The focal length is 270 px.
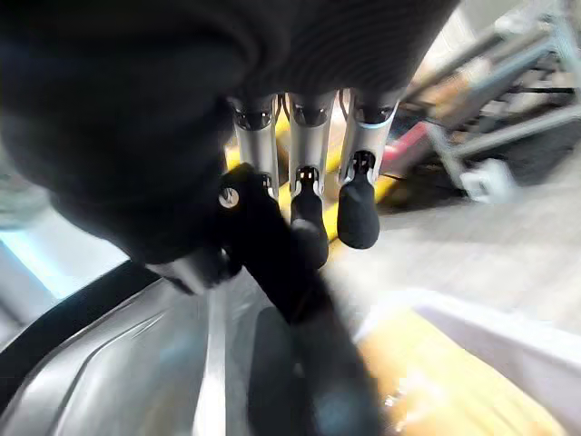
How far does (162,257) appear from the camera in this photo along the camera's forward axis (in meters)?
0.065

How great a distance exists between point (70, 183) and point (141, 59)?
0.026 meters

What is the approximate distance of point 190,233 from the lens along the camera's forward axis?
0.065 metres

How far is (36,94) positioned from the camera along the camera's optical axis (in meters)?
0.038

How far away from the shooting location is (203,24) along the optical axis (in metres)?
0.044

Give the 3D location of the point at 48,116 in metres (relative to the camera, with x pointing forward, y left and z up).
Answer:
(0.040, 0.035, 0.017)

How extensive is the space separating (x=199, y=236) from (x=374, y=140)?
81 mm

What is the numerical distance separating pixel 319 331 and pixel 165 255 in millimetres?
90

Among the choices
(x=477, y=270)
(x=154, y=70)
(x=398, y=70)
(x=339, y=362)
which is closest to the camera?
(x=154, y=70)

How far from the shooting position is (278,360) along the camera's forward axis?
0.134 m

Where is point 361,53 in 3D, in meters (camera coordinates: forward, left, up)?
(0.055, -0.016, 0.035)

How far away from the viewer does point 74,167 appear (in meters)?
0.046

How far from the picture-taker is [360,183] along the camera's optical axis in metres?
0.115

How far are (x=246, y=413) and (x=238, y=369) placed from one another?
0.135 ft

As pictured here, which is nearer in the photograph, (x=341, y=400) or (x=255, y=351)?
(x=341, y=400)

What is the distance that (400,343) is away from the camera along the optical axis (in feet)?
0.553

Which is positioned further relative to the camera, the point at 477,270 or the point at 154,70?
the point at 477,270

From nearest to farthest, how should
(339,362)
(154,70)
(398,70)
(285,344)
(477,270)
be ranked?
(154,70) < (398,70) < (339,362) < (285,344) < (477,270)

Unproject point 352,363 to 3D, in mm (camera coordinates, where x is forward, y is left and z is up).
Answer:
(114, -29, -56)

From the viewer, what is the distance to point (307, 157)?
0.403 feet

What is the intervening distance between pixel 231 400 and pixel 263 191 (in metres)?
0.156

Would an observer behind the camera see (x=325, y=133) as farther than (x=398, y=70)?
Yes

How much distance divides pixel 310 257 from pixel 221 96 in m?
0.077
